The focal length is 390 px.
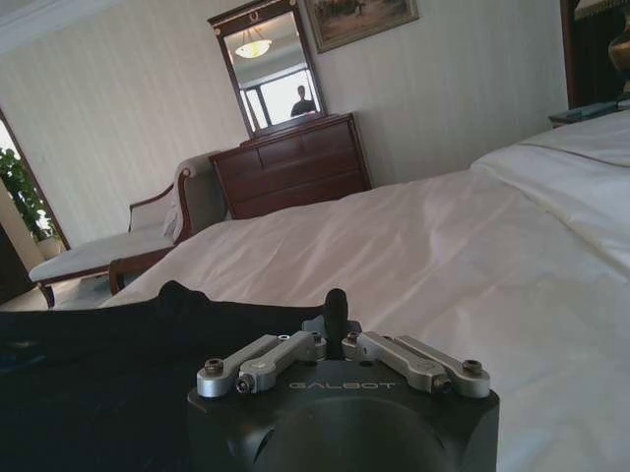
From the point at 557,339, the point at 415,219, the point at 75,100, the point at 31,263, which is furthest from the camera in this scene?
the point at 31,263

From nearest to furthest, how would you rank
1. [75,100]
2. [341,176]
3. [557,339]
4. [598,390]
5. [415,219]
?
[598,390], [557,339], [415,219], [341,176], [75,100]

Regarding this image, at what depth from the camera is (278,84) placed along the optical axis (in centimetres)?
318.7

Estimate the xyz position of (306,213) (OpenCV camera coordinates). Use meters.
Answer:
(-0.014, -0.088, 1.324)

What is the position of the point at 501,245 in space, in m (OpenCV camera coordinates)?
(0.328, 0.010, 0.661)

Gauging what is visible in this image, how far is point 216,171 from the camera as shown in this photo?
3.08 meters

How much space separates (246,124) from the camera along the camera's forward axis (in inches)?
129.39

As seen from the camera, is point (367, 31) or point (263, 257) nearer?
point (263, 257)

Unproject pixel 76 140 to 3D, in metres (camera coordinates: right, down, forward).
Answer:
(-2.256, -0.960, 3.677)

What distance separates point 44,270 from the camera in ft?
11.02

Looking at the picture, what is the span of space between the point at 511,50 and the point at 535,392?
3215 mm

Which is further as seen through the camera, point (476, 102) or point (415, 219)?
point (476, 102)

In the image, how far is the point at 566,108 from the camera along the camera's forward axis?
2.92 meters

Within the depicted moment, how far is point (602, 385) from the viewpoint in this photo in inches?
14.04

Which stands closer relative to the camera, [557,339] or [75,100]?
[557,339]

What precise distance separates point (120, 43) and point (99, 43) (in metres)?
0.20

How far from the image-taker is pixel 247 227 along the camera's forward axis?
135.7 cm

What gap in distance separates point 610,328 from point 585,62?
307.3 cm

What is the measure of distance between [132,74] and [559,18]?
11.238 feet

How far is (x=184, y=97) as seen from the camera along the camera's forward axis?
133.07 inches

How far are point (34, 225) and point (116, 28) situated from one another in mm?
3025

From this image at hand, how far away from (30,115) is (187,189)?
6.853 ft

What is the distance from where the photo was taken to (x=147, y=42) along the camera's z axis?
326.8 cm
